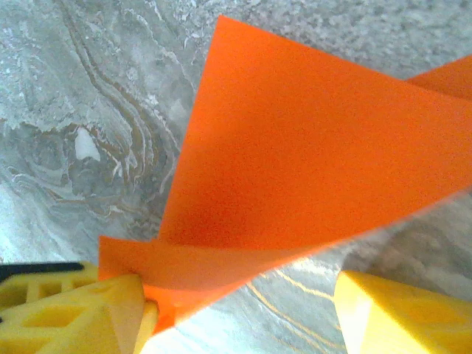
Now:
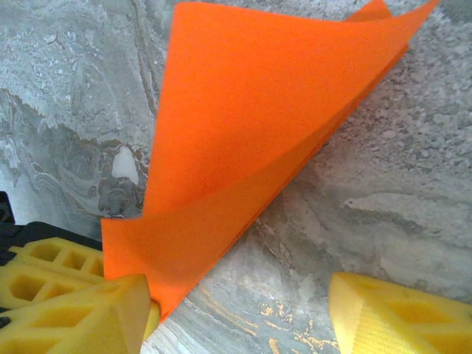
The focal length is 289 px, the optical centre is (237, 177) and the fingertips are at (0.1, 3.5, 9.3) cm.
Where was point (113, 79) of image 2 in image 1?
[55, 65]
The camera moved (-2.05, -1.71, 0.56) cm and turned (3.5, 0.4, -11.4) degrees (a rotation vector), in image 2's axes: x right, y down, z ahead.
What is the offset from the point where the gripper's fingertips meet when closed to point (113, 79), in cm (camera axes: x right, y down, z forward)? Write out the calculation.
Same point in image 1: (55, 65)
Lens distortion: small
Corrected for the turn = (55, 65) rotated by (-3.5, -0.4, 11.4) degrees = (80, 51)
Disparity in x = 80 - 113 = -33 px
Pixels from centre = 80 - 237 = -157 px
Depth = (focal length · move right - pixels from centre · move ahead) / disparity = (289 · (-2.05) - (-157) · 0.56) / (-33) = (-592.45 - (-87.92)) / (-33) = -504.53 / (-33) = 15.3 cm
Right of the camera = (x - centre x) · depth / focal length = (113 - 237) · 15.3 / 289 = -6.6 cm
Down from the camera = (y - centre y) · depth / focal length = (79 - 177) · 15.3 / 289 = -5.2 cm
Offset = (right, down, depth) - fingertips = (-6.6, -5.2, 15.3) - (0.1, 3.5, 9.3) = (-6.7, -8.7, 6.0) cm
Would the fingertips close on that exact spot? no
